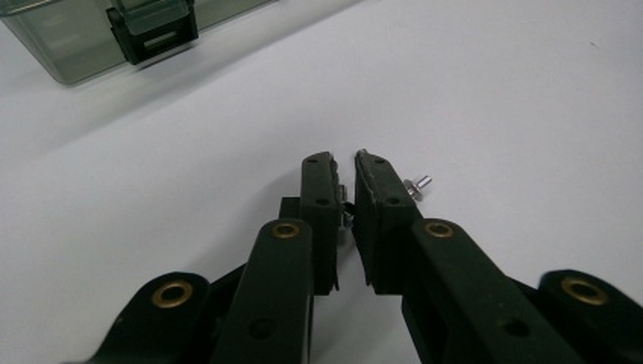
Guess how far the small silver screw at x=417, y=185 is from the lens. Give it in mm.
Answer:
From the viewpoint of this photo, the small silver screw at x=417, y=185 is 121 mm away.
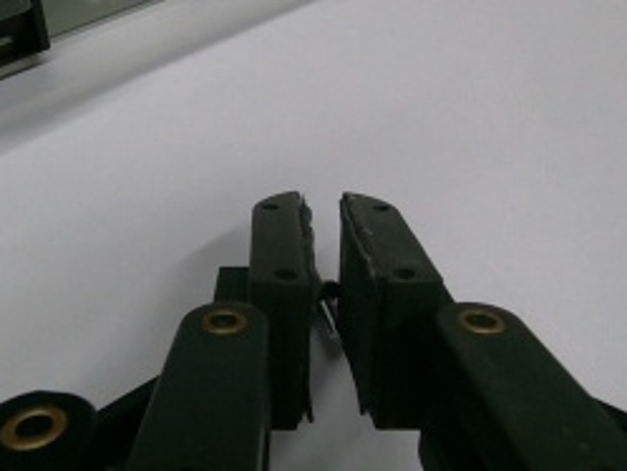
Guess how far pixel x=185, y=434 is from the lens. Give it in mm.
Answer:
From the viewpoint of this photo, pixel x=185, y=434 is 53 mm away.
